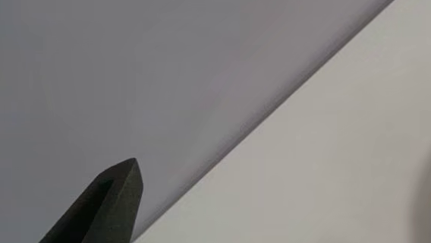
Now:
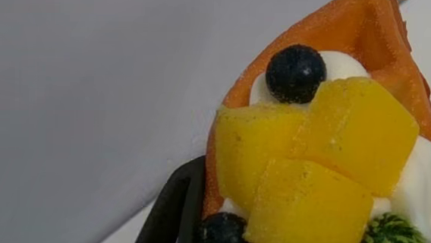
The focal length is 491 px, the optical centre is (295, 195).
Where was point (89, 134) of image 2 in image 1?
[112, 130]
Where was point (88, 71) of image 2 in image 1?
[105, 61]
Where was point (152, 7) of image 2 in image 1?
out of view
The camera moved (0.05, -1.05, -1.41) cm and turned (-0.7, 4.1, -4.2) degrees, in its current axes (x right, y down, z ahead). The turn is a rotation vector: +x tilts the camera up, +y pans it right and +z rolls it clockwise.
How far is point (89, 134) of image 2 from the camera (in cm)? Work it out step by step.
Match in image 1: (112, 130)
Lens distortion: small
Without the rotation = (112, 130) rotated by (0.7, -4.1, 4.2) degrees = (76, 107)
Shift in y = 107 - 134 = -27 px
Pixels from centre = 107 - 195 = -88 px
Depth = (focal length × move down - pixels from centre × move ahead) / shift = (491 × (-1.05) - (-88) × (-1.41)) / (-27) = (-515.55 - 124.08) / (-27) = -639.63 / (-27) = 23.7 cm
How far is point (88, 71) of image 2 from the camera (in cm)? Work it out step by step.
Match in image 1: (105, 61)
Lens distortion: small
Without the rotation = (105, 61) rotated by (0.7, -4.1, 4.2) degrees = (74, 35)
Shift in y = 35 - 71 = -36 px
Pixels from centre = 35 - 195 = -160 px
Depth = (focal length × move down - pixels from centre × move ahead) / shift = (491 × (-1.05) - (-160) × (-1.41)) / (-36) = (-515.55 - 225.6) / (-36) = -741.15 / (-36) = 20.6 cm
